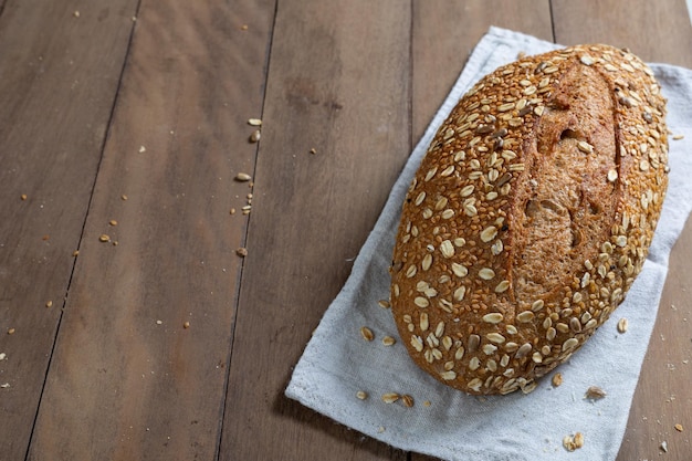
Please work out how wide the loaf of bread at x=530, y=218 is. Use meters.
0.142
